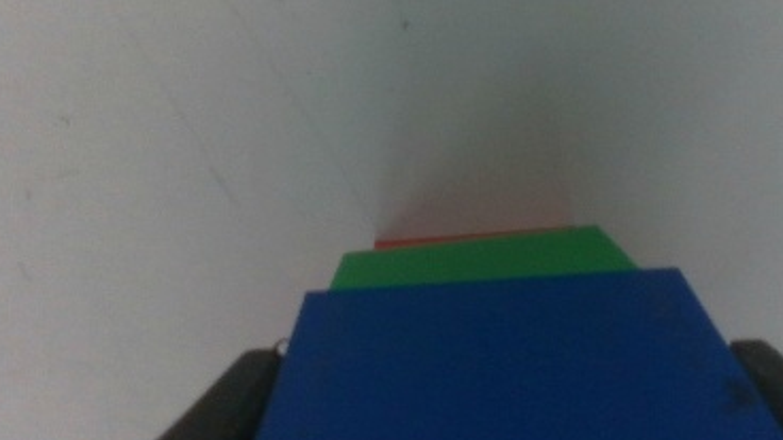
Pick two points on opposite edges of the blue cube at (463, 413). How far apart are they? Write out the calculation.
Actual size ~ 5.3 cm
Edge pixels: (267, 413), (769, 413)
Apparent size = 769 - 267 = 502 px
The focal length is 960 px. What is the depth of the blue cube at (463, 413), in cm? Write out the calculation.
Depth = focal length * actual size / apparent size = 960 * 5.3 / 502 = 10.1 cm
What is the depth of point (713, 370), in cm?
10.9
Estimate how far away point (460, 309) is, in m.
0.131
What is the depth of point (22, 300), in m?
0.236
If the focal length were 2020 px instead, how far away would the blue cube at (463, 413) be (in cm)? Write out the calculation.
Depth = focal length * actual size / apparent size = 2020 * 5.3 / 502 = 21.3 cm
